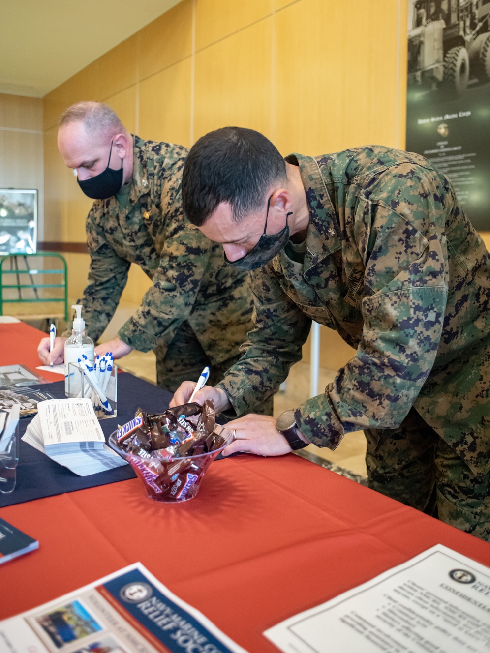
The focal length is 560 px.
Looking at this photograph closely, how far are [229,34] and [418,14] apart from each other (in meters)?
1.97

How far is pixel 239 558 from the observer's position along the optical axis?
71cm

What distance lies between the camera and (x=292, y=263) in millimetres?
1229

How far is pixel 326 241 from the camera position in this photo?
118 centimetres

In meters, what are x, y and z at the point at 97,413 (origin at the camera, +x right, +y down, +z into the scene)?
(-0.33, 0.20, 1.27)

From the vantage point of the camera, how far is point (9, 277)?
28.6 feet

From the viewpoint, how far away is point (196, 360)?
2.16m

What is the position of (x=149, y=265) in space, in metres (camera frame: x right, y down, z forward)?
(-0.35, -0.23, 2.09)

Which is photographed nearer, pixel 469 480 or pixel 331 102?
pixel 469 480

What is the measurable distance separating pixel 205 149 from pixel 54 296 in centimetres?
834

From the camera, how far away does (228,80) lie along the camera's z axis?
14.8 feet

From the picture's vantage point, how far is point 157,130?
552 cm

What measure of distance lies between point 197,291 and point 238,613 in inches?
49.6

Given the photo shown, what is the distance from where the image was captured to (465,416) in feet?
3.92

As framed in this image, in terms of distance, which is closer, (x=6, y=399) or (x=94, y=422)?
(x=94, y=422)

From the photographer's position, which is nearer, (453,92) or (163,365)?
(163,365)

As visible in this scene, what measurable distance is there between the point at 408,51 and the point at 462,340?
244 centimetres

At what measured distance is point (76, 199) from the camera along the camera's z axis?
24.9ft

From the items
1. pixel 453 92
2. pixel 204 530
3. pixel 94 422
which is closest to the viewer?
pixel 204 530

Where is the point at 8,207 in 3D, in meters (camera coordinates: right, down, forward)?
(-3.00, -1.51, 7.17)

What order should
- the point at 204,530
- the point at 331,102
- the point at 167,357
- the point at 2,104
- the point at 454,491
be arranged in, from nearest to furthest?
1. the point at 204,530
2. the point at 454,491
3. the point at 167,357
4. the point at 331,102
5. the point at 2,104

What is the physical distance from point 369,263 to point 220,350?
111 centimetres

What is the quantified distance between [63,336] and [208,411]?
1108 mm
